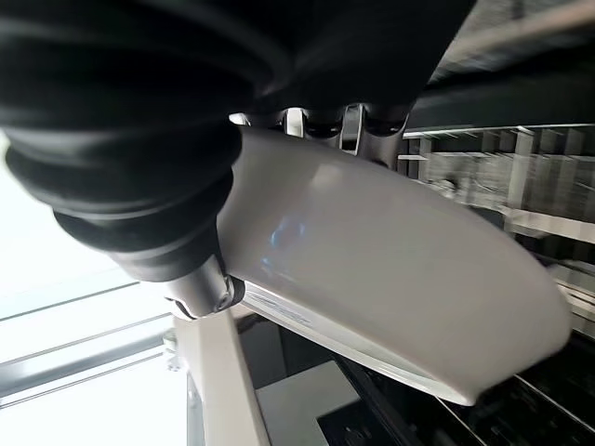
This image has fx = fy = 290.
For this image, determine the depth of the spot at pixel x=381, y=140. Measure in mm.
Approximately 141 mm
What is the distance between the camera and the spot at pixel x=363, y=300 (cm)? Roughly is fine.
Approximately 9 cm
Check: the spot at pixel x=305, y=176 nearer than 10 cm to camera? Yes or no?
Yes
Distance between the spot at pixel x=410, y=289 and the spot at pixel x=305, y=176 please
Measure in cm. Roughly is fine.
Approximately 5 cm
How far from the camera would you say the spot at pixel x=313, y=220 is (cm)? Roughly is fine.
Approximately 9 cm
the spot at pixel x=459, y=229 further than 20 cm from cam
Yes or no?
No
